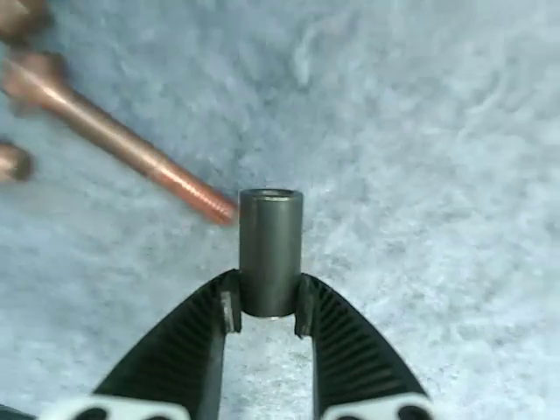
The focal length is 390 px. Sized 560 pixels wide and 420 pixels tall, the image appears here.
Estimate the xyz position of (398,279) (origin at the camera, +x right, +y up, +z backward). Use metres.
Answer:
(0.040, -0.025, -0.146)

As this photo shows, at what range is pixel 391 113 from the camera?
11.4 centimetres

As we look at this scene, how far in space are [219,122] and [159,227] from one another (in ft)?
0.15

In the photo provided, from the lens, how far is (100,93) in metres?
0.12

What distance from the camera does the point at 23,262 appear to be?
6.05 inches

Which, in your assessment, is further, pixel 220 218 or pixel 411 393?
pixel 220 218

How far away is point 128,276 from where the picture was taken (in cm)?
15.4

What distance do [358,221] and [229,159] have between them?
48 millimetres

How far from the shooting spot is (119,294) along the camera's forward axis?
159mm

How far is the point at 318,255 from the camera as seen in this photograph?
0.14 meters

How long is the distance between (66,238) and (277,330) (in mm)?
89

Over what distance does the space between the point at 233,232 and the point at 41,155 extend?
67 millimetres

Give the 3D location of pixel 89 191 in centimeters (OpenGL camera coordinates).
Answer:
(-6.8, 0.7, -13.4)

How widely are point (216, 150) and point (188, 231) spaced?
0.03 m

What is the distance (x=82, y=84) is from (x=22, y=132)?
28mm

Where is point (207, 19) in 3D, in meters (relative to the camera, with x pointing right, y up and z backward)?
(-0.022, 0.050, -0.105)

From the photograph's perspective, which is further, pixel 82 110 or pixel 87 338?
pixel 87 338

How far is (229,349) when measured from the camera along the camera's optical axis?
6.86 inches

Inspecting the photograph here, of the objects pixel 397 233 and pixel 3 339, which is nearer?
pixel 397 233

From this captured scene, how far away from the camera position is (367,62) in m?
0.11

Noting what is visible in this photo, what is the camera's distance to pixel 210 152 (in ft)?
0.41

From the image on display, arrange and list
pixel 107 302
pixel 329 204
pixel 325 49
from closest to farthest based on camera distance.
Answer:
pixel 325 49, pixel 329 204, pixel 107 302

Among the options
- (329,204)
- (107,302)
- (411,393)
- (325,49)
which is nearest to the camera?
(411,393)
